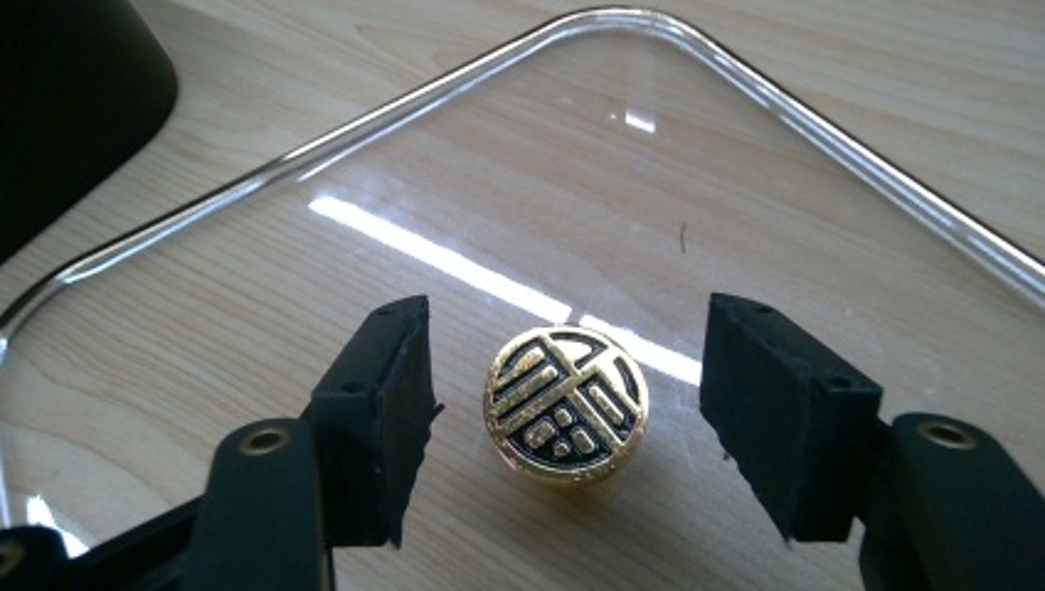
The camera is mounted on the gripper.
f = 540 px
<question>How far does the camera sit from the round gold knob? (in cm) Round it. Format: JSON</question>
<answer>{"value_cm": 9}</answer>
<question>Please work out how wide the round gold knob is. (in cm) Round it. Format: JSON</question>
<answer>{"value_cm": 3}</answer>
